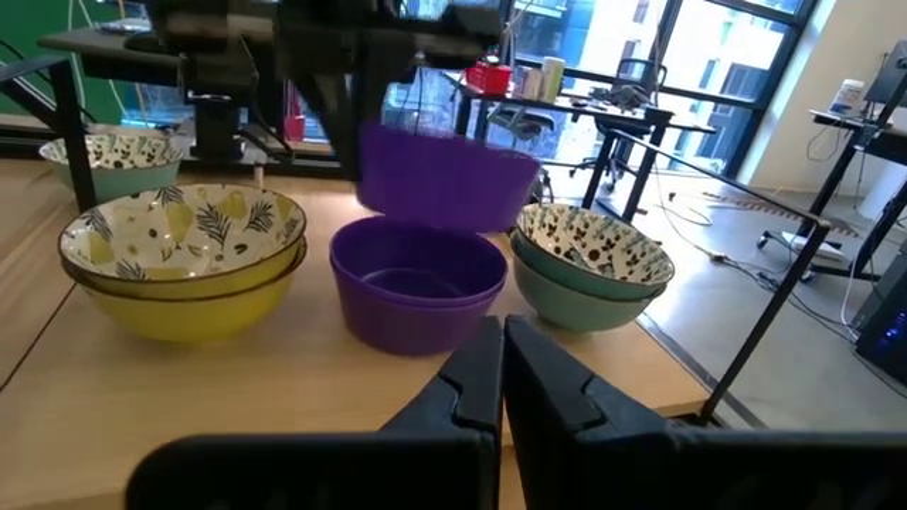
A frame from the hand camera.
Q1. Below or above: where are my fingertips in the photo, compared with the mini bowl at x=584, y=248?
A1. Below

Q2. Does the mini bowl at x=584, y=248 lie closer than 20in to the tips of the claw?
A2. Yes

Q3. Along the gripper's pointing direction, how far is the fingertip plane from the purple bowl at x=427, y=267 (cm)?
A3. Roughly 23.7cm

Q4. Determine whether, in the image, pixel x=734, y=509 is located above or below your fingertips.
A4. Below

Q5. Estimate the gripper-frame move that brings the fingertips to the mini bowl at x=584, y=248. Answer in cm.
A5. 9.2cm to the right, 7.5cm down and 27.0cm forward

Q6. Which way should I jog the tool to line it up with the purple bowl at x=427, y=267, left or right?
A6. Left

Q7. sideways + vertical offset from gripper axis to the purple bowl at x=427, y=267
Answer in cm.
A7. 3.8cm to the left and 7.8cm down

